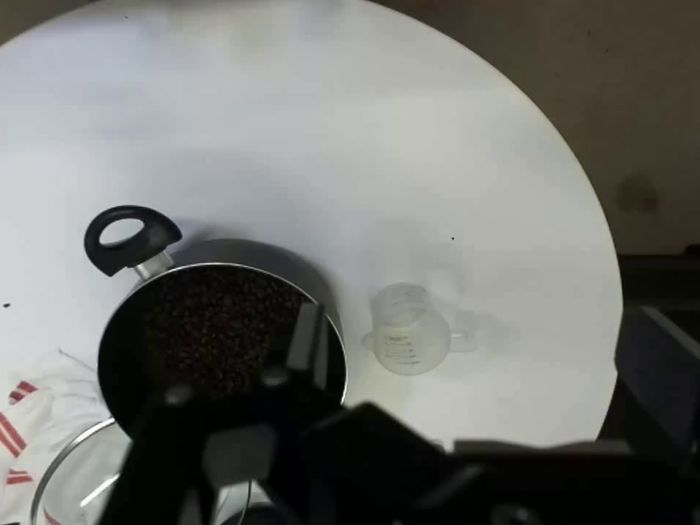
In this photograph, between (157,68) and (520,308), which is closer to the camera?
(157,68)

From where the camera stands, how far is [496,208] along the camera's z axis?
602mm

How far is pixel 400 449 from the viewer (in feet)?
0.29

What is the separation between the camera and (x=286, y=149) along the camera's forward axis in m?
0.56

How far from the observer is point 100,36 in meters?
0.52

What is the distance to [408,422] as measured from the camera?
702 millimetres

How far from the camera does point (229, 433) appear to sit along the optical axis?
0.11m

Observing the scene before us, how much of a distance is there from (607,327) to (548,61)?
0.90 metres

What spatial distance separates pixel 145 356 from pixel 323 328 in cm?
52.9

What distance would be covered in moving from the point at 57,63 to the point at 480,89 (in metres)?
0.41

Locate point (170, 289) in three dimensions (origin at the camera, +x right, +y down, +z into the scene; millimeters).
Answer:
(-197, 29, 596)

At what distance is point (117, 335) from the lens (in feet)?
1.81

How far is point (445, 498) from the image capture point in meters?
0.07

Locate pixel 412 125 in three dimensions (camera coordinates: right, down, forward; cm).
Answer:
(6.6, -14.4, 56.2)

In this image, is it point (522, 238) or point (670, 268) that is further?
point (670, 268)

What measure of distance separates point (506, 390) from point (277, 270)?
35.8 cm

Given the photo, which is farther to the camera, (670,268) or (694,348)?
(670,268)
